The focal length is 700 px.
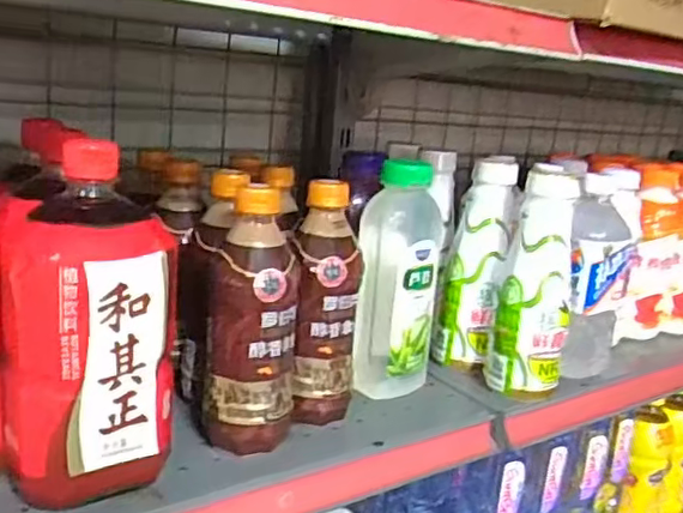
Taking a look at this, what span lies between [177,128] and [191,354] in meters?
0.24

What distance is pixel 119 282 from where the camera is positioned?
39.7 centimetres

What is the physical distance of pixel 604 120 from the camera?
1.02m

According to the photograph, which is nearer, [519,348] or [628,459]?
[519,348]

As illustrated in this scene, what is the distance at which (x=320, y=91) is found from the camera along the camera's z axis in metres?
0.73

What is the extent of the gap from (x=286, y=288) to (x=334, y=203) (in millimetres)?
81

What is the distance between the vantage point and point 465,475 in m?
0.73

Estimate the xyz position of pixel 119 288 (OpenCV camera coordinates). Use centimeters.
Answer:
(-12.7, 1.8, 39.8)

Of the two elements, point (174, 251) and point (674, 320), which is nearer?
point (174, 251)

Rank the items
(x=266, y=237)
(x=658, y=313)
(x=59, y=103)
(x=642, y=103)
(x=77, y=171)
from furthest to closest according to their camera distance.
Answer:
1. (x=642, y=103)
2. (x=658, y=313)
3. (x=59, y=103)
4. (x=266, y=237)
5. (x=77, y=171)

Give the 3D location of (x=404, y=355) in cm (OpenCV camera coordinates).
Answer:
(5.3, 8.4, 59.2)

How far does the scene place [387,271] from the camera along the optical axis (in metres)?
0.57

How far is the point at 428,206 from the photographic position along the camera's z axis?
1.898 feet

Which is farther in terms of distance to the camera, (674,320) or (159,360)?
(674,320)

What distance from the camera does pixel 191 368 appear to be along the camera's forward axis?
54.6cm

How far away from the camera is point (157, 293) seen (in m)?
0.41

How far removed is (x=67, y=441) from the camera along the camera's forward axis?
15.78 inches

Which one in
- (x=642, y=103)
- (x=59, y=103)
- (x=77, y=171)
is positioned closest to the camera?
(x=77, y=171)

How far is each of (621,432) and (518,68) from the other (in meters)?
0.43

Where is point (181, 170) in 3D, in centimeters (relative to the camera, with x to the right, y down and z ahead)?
(-13.0, -7.0, 56.9)

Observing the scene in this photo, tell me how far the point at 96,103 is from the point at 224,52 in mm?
135

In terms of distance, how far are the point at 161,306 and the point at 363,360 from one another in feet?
0.73

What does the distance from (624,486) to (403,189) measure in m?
0.52
